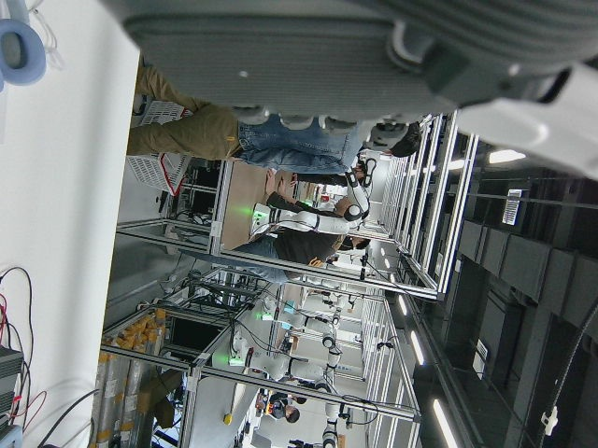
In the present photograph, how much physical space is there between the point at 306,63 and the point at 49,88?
3.118 ft

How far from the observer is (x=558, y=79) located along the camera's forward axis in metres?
0.089

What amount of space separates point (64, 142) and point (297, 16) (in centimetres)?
97.4

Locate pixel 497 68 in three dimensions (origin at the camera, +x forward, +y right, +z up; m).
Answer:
(0.080, 0.037, 0.029)

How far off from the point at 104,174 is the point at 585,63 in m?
1.054

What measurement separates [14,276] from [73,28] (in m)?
0.523

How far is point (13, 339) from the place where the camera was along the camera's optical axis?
0.895 meters

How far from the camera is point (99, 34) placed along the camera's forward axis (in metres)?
0.934

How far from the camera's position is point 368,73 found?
9.7 centimetres

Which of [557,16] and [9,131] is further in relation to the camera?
[9,131]

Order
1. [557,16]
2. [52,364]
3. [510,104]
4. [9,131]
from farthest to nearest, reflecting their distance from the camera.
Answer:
[52,364] → [9,131] → [510,104] → [557,16]

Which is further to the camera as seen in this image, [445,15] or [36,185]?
[36,185]

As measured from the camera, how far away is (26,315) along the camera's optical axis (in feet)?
2.987

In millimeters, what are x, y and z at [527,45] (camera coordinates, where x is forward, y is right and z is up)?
(74, 39, 31)

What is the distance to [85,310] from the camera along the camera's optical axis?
1021mm

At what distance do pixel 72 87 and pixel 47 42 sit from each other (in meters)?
0.096

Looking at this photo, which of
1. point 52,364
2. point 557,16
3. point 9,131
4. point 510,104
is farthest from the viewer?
point 52,364

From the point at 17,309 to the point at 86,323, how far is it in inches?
6.63

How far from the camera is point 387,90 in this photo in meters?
0.102

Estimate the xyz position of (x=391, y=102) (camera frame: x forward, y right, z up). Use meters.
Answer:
(0.106, 0.022, 0.030)

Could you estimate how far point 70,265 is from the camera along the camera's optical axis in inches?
38.16

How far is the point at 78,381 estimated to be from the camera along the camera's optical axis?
3.397ft

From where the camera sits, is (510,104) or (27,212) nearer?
(510,104)
